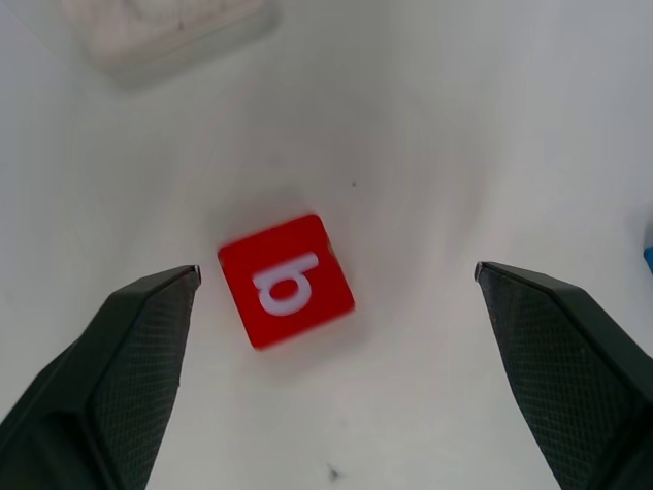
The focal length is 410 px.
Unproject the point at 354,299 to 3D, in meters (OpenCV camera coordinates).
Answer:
(0.008, 0.016, 0.121)

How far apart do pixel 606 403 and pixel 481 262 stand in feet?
0.159

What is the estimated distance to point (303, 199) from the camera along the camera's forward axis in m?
0.133

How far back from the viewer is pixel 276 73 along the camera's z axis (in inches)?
5.40

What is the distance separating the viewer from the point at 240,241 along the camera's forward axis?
11.9 centimetres

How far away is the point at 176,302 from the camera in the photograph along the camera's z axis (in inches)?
3.46

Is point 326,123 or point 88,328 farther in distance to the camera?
point 326,123

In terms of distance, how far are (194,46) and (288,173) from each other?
5.2cm

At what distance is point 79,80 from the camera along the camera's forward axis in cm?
12.6

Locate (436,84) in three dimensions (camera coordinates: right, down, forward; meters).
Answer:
(0.039, -0.057, 0.144)

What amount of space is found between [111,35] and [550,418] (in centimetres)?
15.5

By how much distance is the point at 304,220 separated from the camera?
0.406 ft

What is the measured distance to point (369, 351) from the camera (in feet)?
0.418

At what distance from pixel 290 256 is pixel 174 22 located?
0.281 feet

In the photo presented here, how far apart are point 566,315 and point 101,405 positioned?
75 mm

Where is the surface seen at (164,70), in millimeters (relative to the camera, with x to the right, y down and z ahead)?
(-52, -56, 130)

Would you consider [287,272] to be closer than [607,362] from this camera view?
No

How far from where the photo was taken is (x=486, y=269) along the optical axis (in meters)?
0.102

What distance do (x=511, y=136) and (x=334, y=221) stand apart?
7.0 centimetres

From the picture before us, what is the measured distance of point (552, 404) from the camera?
74mm

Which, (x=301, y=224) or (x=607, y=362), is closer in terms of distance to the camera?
(x=607, y=362)
